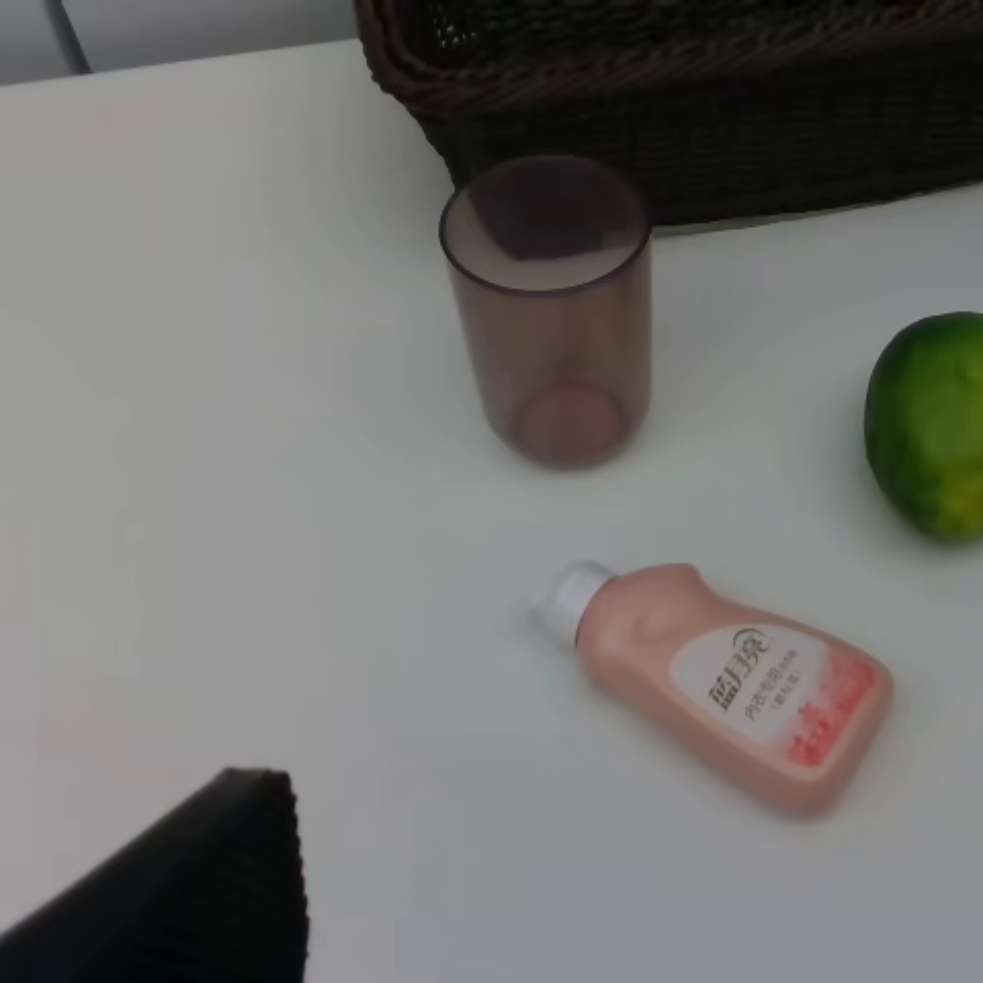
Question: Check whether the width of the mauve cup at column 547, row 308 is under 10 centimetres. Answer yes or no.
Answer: yes

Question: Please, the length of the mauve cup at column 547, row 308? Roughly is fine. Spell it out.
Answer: eleven centimetres

